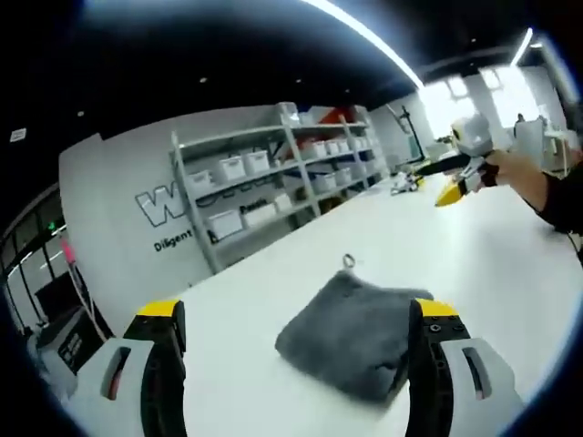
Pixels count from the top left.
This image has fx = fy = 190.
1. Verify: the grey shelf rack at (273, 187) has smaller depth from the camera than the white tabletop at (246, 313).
No.
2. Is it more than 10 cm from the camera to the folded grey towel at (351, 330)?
Yes.
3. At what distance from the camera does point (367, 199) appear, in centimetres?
118
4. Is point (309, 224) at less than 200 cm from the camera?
Yes.
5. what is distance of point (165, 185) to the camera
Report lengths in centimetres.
202
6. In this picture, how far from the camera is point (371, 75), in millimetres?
3081
